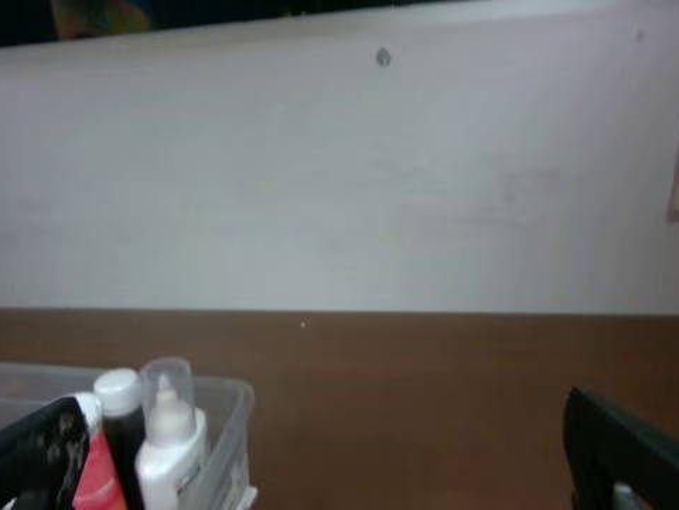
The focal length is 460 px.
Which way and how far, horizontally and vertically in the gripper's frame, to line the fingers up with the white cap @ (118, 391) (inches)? Move 5.1 in to the left and 5.6 in down.
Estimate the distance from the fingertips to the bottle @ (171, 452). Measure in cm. Close to 21.4 cm.
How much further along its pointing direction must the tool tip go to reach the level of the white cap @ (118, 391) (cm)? 17.0 cm from the fingertips.
